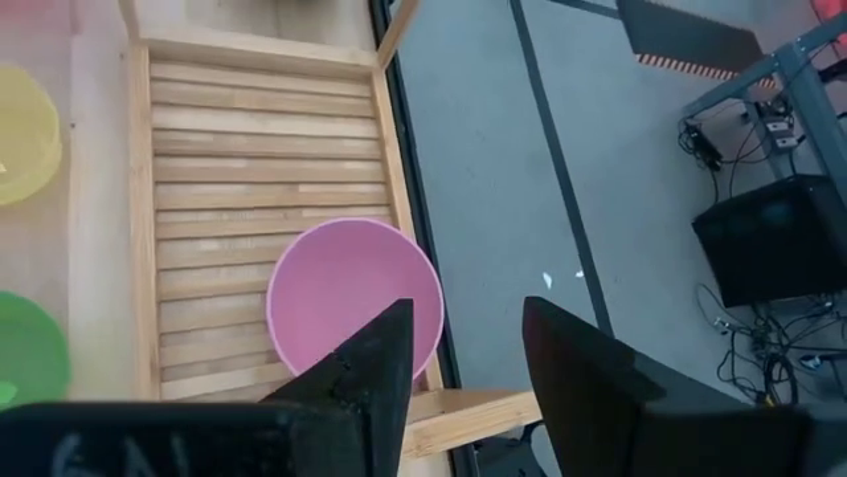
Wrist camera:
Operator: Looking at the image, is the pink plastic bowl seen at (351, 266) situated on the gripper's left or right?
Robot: Left.
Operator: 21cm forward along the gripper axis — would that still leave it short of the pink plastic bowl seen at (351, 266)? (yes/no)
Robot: Yes.
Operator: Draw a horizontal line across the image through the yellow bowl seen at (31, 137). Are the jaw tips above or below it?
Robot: Below.
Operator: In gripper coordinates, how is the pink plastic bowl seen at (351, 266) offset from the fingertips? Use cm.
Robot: Left: 8.0cm; down: 10.7cm; forward: 27.2cm.
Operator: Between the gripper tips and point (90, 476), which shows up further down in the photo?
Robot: Point (90, 476).
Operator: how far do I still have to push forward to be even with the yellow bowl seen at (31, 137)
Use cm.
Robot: 26.3cm.
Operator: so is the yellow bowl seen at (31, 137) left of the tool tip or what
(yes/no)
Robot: Yes.
